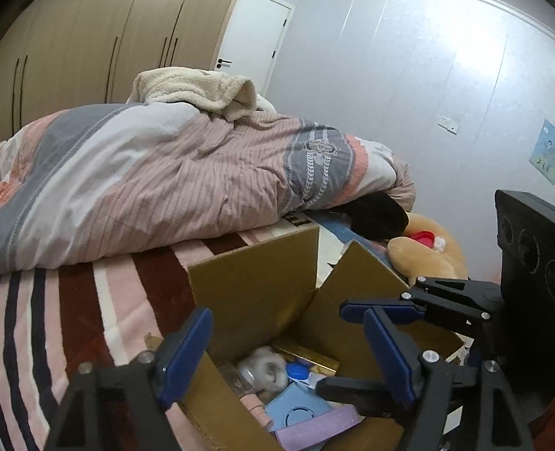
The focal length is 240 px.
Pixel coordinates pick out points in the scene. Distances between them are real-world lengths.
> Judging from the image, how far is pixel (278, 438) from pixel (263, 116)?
0.882 m
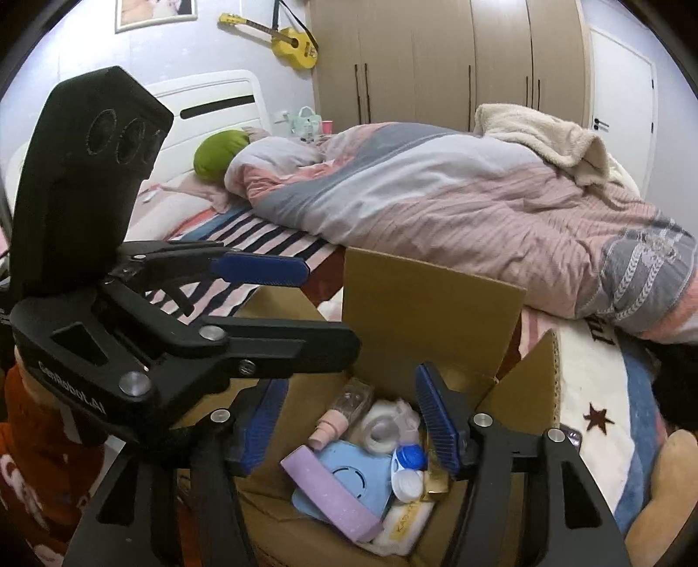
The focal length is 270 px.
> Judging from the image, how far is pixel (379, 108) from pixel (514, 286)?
2.109 m
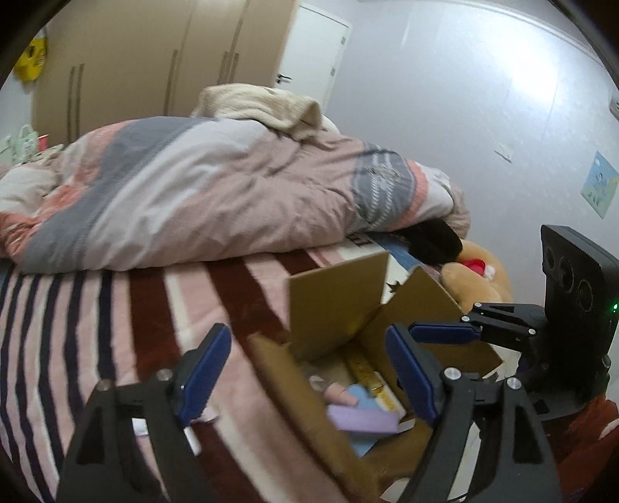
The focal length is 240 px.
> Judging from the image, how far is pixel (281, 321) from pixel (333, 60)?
3.140 m
